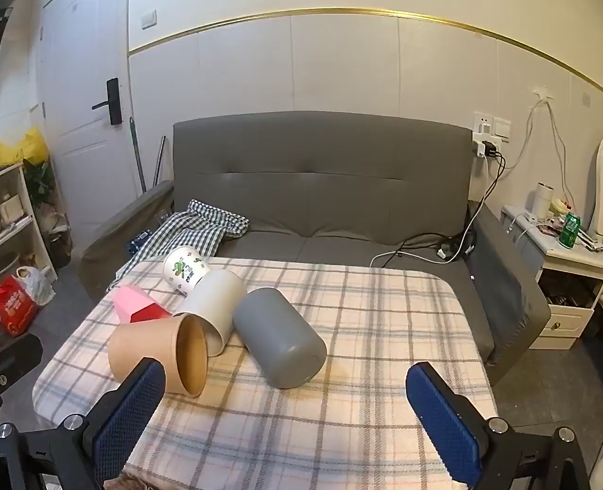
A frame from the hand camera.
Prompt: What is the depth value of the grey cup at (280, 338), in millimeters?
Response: 272 mm

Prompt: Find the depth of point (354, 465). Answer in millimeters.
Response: 201 mm

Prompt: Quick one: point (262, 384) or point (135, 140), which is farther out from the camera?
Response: Point (135, 140)

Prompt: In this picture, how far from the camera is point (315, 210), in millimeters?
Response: 1038 mm

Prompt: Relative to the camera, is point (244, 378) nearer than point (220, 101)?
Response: Yes

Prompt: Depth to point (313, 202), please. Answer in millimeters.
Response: 1034 mm

